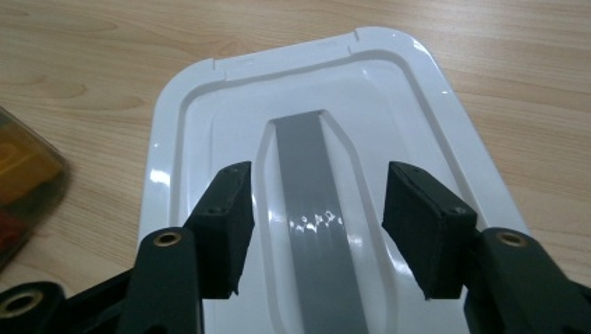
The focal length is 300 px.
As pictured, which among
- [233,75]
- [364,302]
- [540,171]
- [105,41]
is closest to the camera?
[364,302]

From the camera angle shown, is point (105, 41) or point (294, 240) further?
point (105, 41)

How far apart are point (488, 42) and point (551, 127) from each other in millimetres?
66

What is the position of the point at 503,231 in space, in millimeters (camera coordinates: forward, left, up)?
(67, -47, -15)

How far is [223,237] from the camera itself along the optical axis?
71 mm

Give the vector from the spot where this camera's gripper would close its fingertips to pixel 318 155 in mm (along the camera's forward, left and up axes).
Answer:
(41, -3, 12)

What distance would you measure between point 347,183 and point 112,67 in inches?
7.62

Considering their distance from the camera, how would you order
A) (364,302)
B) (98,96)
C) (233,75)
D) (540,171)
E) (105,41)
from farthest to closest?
(105,41) → (98,96) → (233,75) → (540,171) → (364,302)

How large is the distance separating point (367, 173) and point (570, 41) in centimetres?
15.5

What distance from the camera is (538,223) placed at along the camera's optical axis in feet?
0.449

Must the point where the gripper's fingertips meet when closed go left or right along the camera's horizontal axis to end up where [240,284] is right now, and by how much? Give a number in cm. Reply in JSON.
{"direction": "left", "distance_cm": 3.3}

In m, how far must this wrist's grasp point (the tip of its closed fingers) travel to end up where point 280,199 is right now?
0.039

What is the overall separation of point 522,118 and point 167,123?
19.7cm

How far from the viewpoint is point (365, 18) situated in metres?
0.211

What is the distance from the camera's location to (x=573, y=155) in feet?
0.489

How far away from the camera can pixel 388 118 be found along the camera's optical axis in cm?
16.3

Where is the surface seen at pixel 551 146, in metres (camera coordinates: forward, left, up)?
(0.152, -0.130, 0.010)

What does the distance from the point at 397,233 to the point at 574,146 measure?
0.130 meters

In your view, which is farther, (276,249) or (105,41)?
(105,41)

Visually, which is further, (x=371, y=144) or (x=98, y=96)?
(x=98, y=96)

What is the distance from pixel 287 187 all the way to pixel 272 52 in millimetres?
97

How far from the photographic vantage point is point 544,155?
15.1 centimetres

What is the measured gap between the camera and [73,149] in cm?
19.0

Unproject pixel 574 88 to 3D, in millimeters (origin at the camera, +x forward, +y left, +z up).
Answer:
(166, -154, 43)

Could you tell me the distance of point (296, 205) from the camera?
0.143m

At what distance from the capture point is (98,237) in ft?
0.524

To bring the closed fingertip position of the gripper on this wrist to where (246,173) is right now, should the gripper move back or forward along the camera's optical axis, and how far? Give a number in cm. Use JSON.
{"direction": "back", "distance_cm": 2.1}
